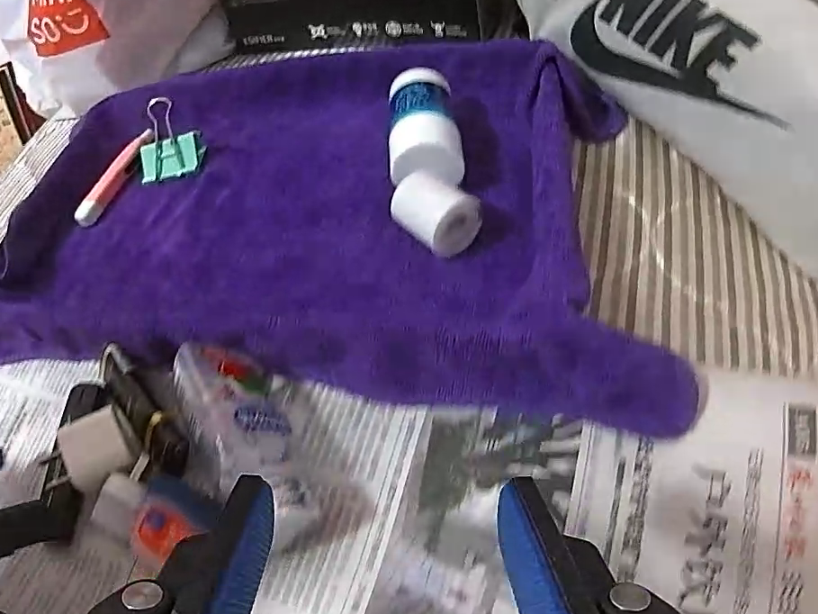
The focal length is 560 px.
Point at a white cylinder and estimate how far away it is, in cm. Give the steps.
Pixel: (436, 213)
Endpoints: (394, 193), (475, 236)
Size in pixels = √((475 − 394)² + (236 − 193)²) = 92 px
Real size ≈ 4.0 cm
Depth = focal length × real size ÷ size in pixels = 560 × 4.0 ÷ 92 = 24.3 cm
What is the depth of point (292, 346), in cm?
20.7
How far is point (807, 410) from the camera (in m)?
0.164
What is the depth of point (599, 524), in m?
0.174
